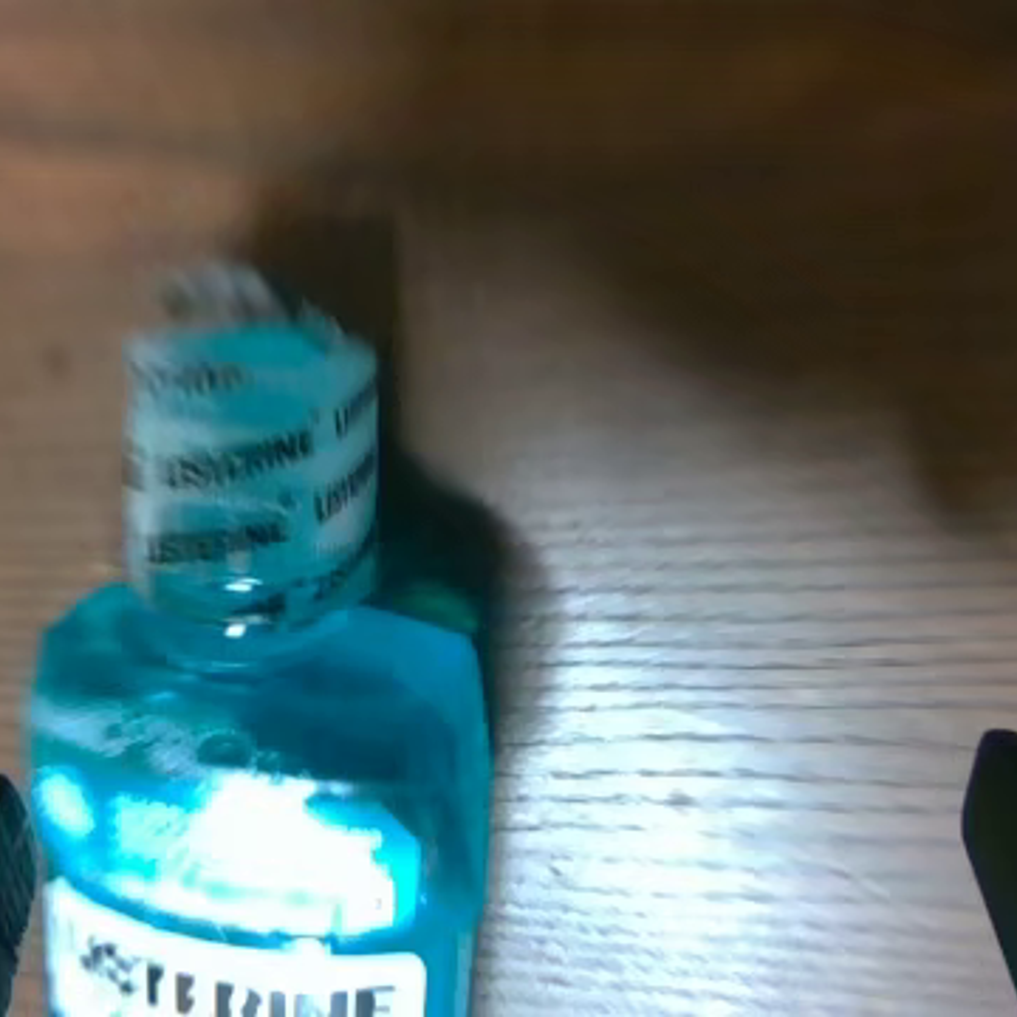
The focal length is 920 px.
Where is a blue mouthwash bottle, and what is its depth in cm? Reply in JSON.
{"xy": [261, 730], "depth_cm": 10.8}
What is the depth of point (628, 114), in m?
0.117
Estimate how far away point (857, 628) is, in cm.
12.7
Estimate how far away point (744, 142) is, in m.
0.115
